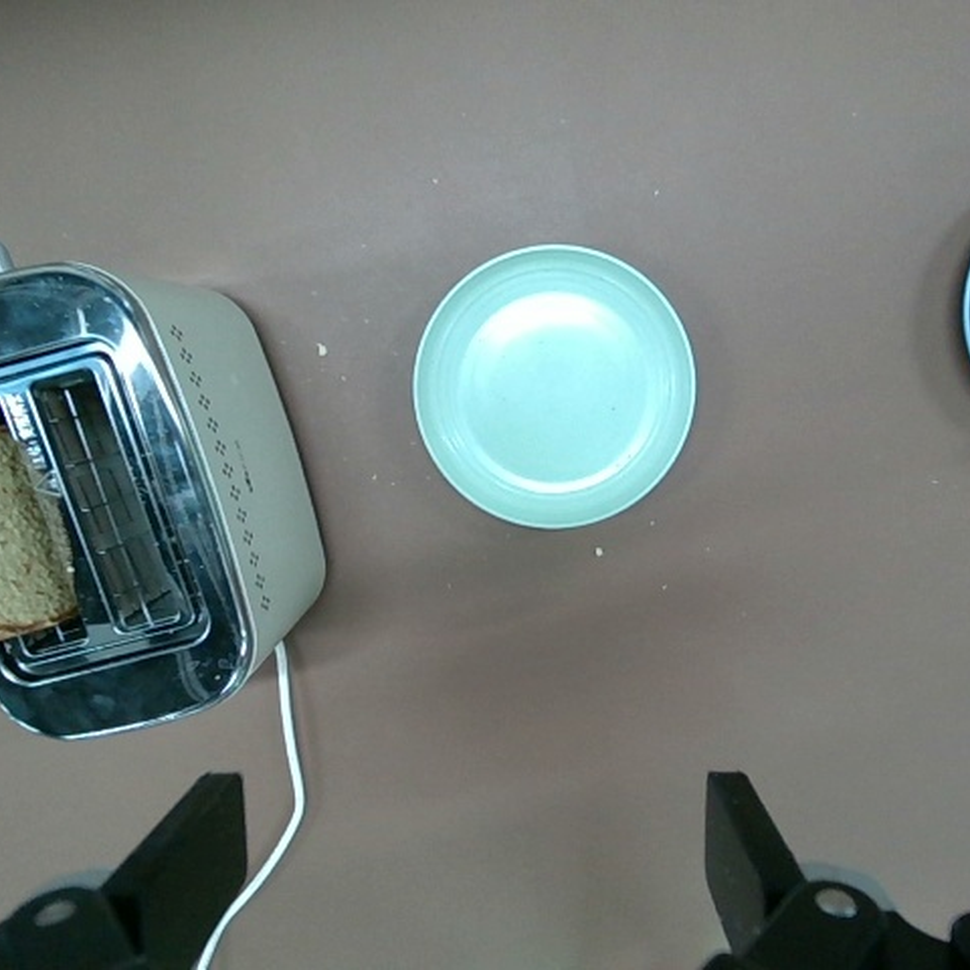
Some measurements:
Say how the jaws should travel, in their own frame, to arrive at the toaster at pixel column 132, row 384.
7.5 inches to the left / 3.8 inches up / 9.4 inches forward.
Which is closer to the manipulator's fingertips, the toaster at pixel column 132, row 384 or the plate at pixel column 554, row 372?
The toaster.
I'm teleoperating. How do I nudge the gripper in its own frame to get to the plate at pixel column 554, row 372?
1.1 inches to the right / 4.5 inches up / 16.2 inches forward.
